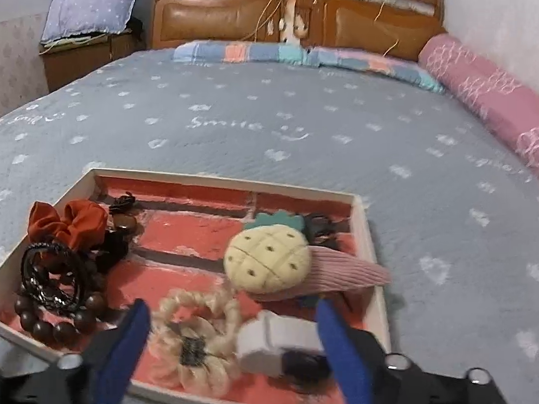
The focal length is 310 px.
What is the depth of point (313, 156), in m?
0.47
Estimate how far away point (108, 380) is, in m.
0.07
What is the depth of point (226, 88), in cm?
83.1
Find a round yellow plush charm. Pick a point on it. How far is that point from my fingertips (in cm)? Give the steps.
Where the fingertips would meet: pixel (234, 304), depth ≈ 12.9 cm
Round yellow plush charm: pixel (265, 258), depth ≈ 20.1 cm
Ahead = object depth - fingertip depth = 20.1 - 12.9 = 7.2 cm
Right of the fingertips ≈ 2.1 cm
Down from the fingertips ≈ -1.1 cm
Total distance = sqrt(ahead^2 + right^2 + down^2) = sqrt(7.2^2 + 2.1^2 + (-1.1)^2) = 7.6 cm
